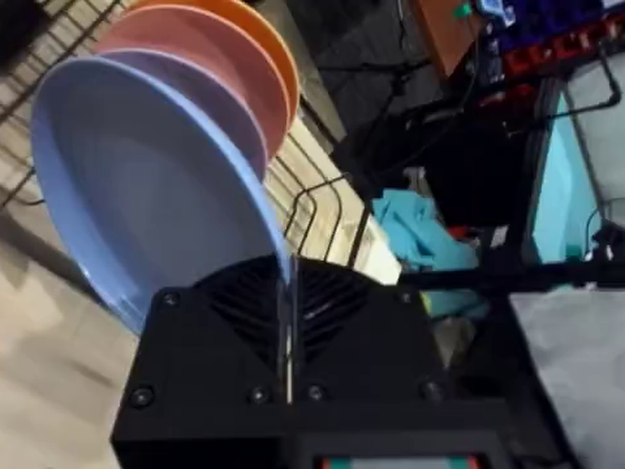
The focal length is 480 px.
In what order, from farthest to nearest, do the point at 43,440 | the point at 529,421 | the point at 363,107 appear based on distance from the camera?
the point at 363,107, the point at 529,421, the point at 43,440

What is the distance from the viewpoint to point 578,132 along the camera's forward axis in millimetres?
2177

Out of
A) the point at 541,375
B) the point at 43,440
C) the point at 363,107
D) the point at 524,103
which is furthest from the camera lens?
the point at 363,107

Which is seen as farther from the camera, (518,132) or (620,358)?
(518,132)

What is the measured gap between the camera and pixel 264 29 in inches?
14.79

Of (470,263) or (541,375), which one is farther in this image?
(470,263)

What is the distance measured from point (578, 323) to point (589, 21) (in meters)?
2.723

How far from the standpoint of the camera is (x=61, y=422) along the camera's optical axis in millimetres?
378

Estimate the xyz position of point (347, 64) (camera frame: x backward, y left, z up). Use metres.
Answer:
(-2.503, -0.178, 0.893)

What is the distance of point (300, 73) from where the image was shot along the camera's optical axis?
6.506ft

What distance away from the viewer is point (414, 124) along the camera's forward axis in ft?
8.980

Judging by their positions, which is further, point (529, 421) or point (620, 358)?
point (529, 421)

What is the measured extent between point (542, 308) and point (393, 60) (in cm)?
201.1

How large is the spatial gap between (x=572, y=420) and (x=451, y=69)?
1.156 meters

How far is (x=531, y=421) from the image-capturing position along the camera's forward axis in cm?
198.7

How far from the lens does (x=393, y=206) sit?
210.3 cm

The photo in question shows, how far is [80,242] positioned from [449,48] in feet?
4.806

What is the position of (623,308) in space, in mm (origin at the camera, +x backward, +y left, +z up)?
(-1262, -784, -186)

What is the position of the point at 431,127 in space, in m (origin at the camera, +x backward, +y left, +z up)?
(-2.570, -0.629, 0.573)

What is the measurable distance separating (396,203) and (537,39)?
7.264ft

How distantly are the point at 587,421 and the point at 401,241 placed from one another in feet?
2.860

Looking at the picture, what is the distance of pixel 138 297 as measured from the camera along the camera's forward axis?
0.815 ft

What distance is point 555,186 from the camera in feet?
5.841
